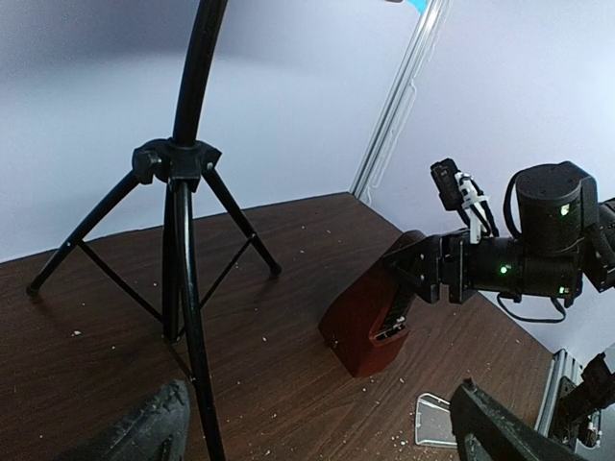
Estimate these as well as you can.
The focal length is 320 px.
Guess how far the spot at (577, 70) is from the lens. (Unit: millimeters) 474 mm
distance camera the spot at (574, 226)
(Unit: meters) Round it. 0.20 m
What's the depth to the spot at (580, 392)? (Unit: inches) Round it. 16 in
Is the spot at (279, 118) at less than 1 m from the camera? yes
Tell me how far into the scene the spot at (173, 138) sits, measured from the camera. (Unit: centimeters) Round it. 22 cm
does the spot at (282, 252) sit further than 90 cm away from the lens no
